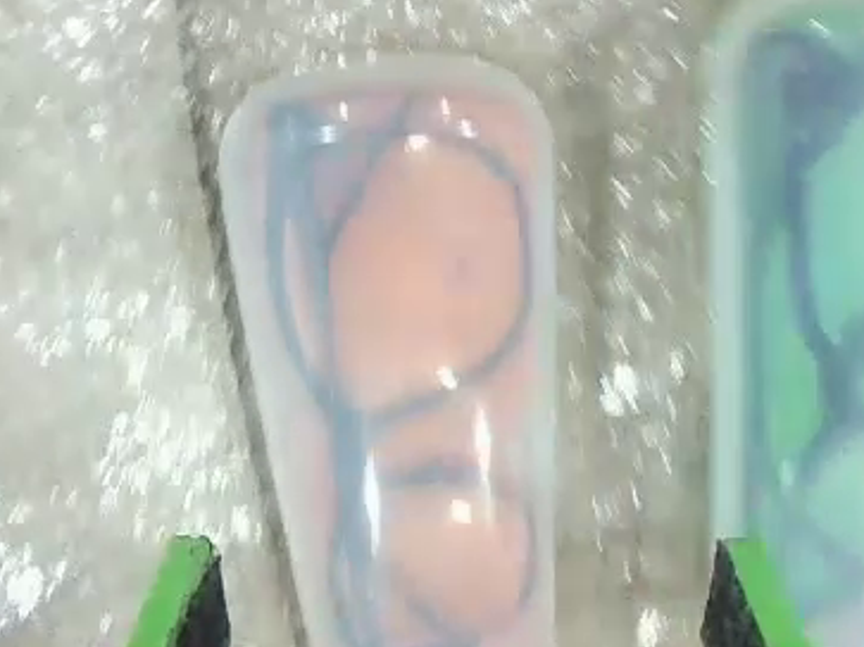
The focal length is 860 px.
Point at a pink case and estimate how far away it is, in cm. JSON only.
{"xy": [412, 453], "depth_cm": 19.6}
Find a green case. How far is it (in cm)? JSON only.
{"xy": [862, 336], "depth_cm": 16.0}
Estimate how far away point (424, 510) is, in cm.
20.2
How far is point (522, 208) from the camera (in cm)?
17.3
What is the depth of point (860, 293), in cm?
15.6
